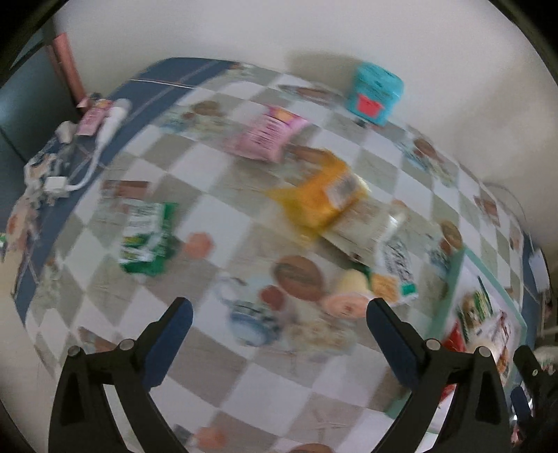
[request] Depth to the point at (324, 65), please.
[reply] 309 mm
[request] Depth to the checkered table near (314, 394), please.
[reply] 163 mm
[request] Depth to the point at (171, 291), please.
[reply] 188 mm
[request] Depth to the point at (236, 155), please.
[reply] 253 mm
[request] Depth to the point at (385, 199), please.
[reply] 247 mm
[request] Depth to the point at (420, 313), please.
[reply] 197 mm
